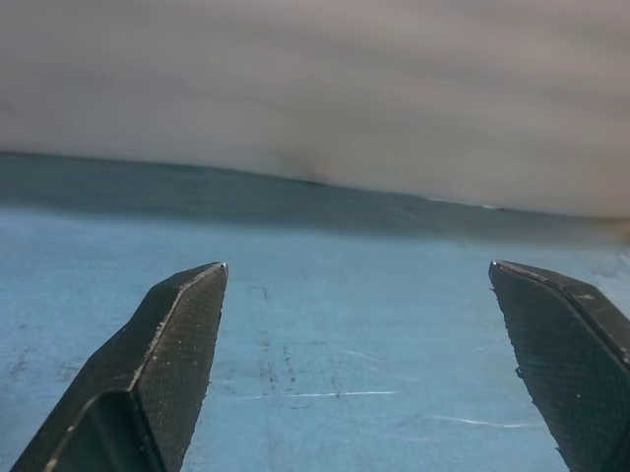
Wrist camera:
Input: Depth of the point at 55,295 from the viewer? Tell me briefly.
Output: The camera sees the point at 55,295 at a depth of 27.7 cm.
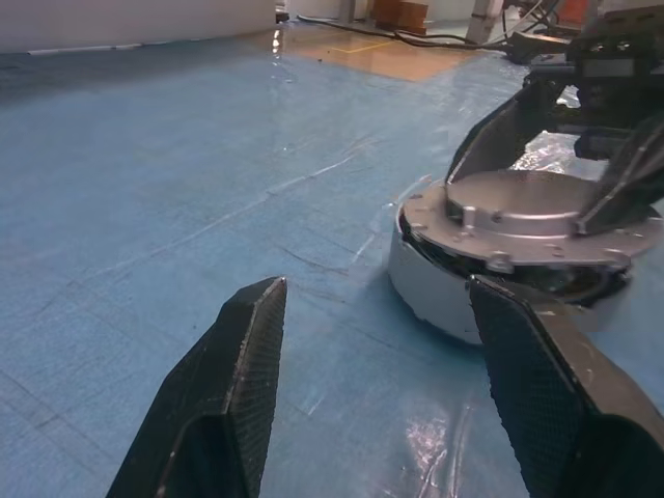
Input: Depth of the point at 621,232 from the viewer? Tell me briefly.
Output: The camera sees the point at 621,232 at a depth of 13.5 cm.
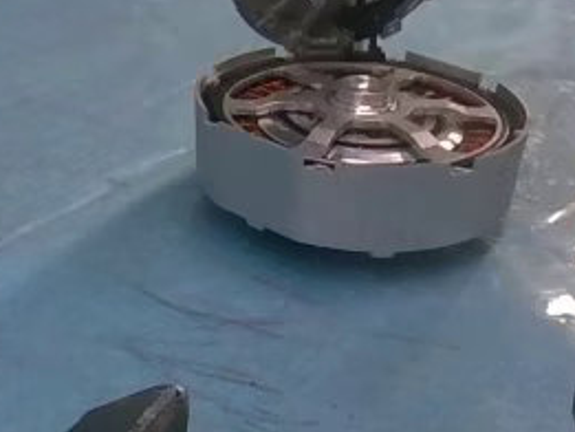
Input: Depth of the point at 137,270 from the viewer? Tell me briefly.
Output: The camera sees the point at 137,270 at a depth of 22.1 cm.
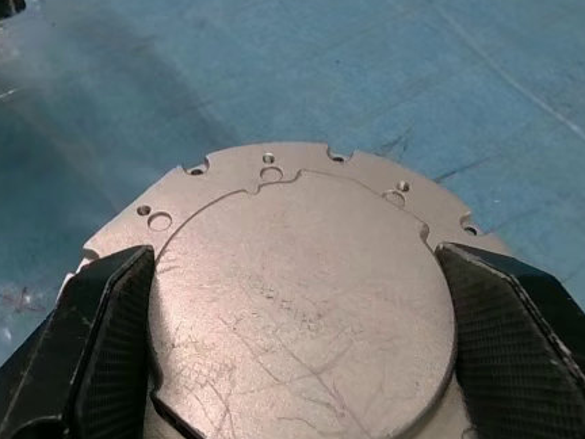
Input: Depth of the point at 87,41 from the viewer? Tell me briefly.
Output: The camera sees the point at 87,41 at a depth of 21.3 cm.
